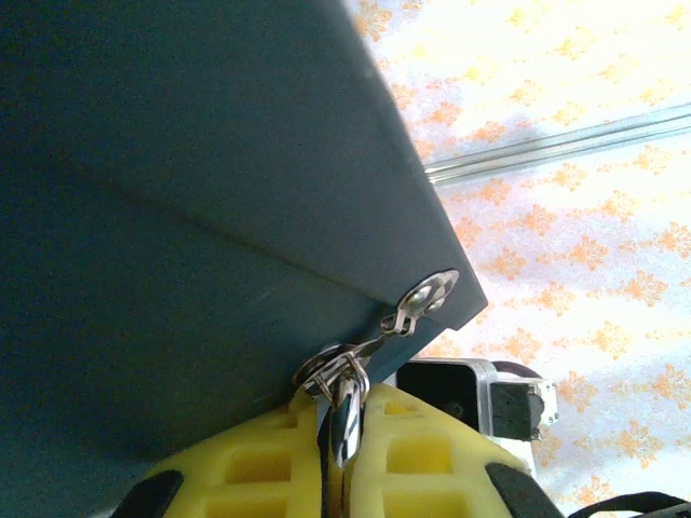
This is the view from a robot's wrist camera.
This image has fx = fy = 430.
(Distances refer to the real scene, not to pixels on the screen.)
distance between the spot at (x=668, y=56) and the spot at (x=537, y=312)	408 millimetres
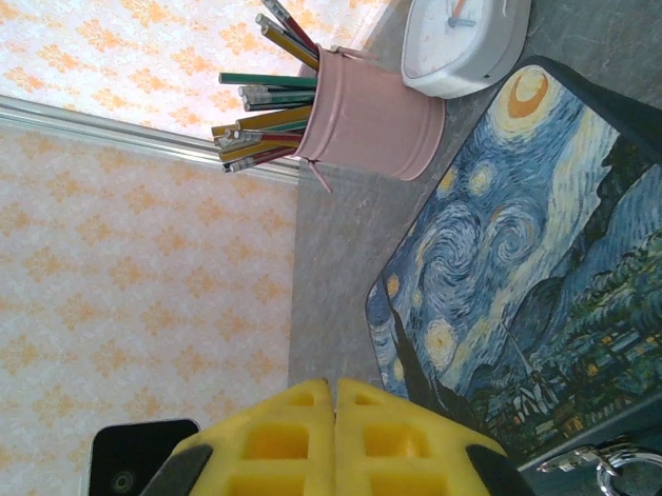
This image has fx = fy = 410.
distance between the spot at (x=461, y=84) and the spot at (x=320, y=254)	360 millimetres
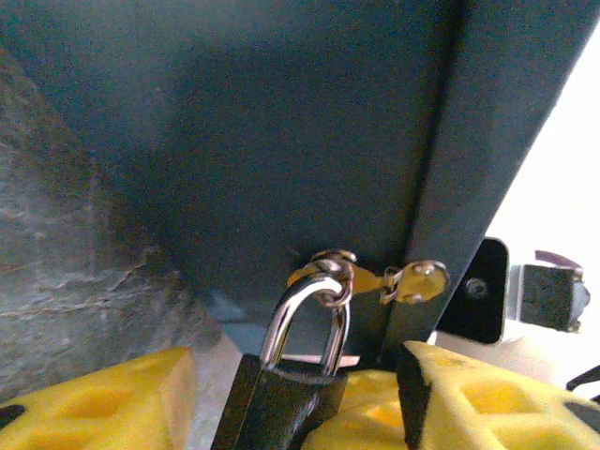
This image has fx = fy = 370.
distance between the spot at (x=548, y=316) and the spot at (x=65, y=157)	164 millimetres
